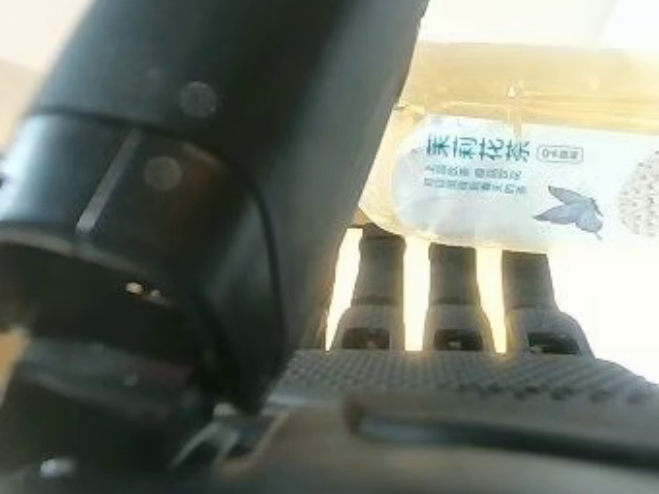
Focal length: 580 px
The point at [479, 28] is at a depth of 16.7 inches.
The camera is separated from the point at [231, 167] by 2.2 inches.
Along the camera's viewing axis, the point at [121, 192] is 2.1 inches out.
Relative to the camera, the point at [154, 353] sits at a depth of 2.4 inches.
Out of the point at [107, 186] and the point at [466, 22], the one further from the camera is the point at [466, 22].
